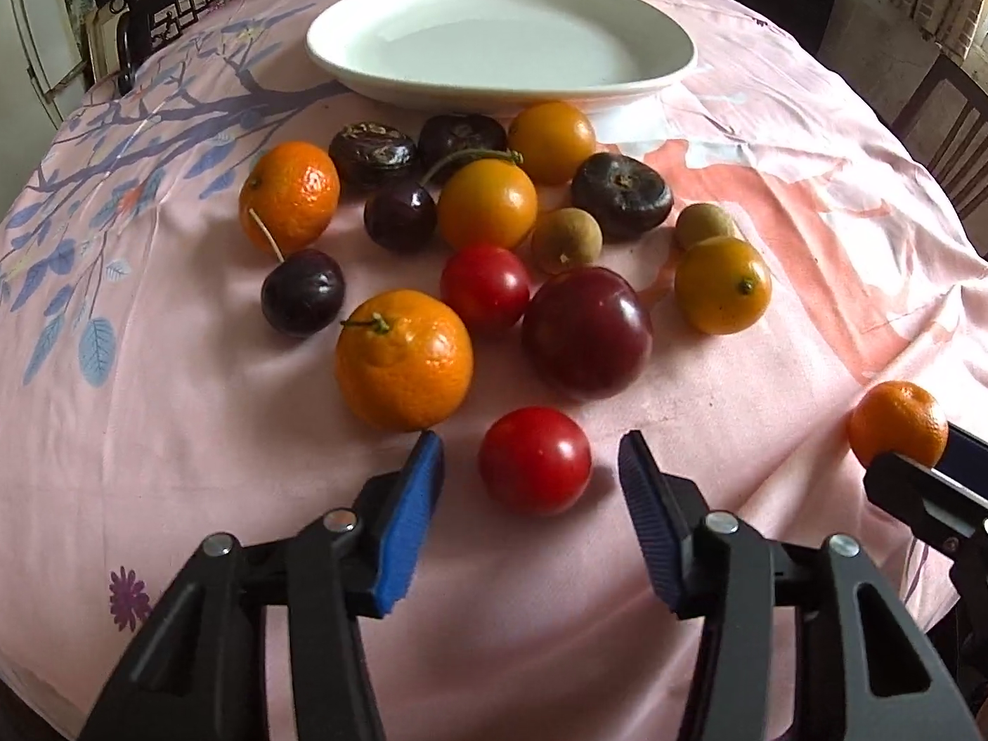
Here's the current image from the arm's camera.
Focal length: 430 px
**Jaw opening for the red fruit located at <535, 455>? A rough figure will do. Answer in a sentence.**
In reality, the red fruit located at <535, 455> is 3 centimetres wide.

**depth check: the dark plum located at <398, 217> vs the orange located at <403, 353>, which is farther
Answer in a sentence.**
Depth comparison of the dark plum located at <398, 217> and the orange located at <403, 353>: the farther is the dark plum.

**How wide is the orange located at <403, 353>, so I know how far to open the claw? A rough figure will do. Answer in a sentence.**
The physical width of the orange located at <403, 353> comes out to 4 centimetres.

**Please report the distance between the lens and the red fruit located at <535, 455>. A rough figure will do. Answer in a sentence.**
The distance from the camera to the red fruit located at <535, 455> is 10 centimetres.

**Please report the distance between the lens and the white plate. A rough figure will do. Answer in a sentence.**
Along the camera's viewing axis, the white plate is 25 centimetres out.

